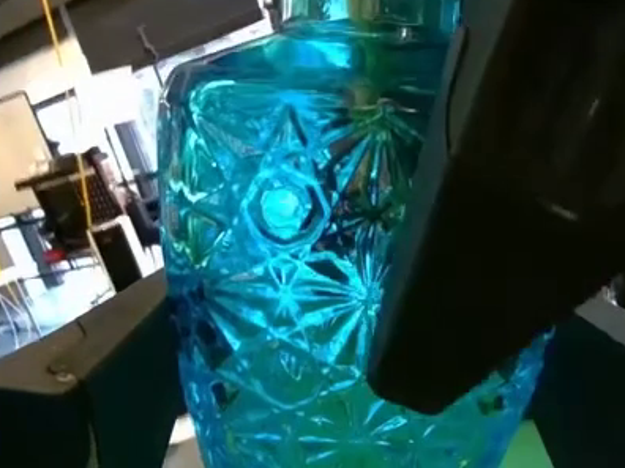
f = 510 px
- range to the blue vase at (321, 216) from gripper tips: 3.8 cm
